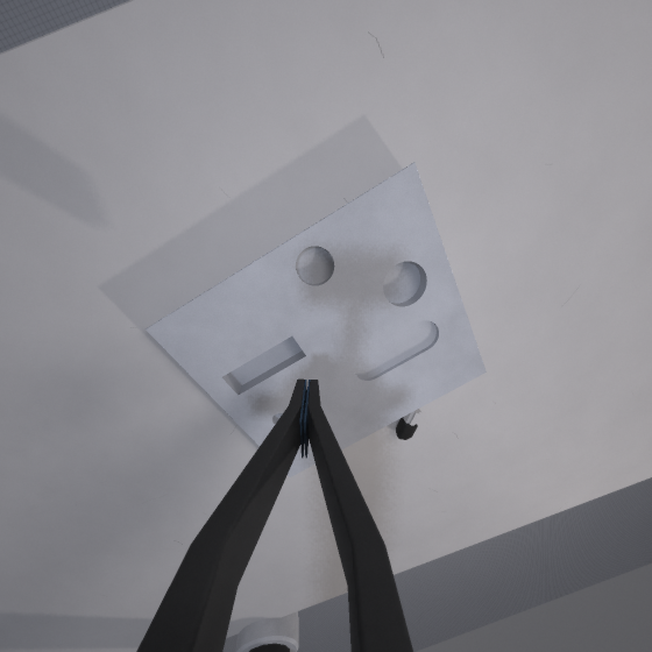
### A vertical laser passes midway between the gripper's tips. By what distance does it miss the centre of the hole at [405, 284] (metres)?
0.092 meters

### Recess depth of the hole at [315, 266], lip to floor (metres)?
0.007 meters

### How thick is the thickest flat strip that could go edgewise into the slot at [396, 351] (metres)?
0.027 meters

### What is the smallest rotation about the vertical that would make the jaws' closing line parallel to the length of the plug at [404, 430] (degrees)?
73°

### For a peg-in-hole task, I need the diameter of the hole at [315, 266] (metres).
0.027 meters

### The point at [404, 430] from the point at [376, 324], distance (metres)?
0.122 meters

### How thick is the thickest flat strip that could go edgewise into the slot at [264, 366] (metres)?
0.020 meters

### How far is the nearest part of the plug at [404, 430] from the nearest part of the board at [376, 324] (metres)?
0.008 meters

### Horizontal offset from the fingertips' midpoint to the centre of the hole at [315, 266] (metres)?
0.067 meters

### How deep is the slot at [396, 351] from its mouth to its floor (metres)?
0.004 meters

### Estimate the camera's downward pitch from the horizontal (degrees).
68°

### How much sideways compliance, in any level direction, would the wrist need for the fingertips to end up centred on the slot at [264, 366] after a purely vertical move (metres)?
0.032 meters

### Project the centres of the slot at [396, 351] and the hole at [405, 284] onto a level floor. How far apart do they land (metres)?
0.055 meters

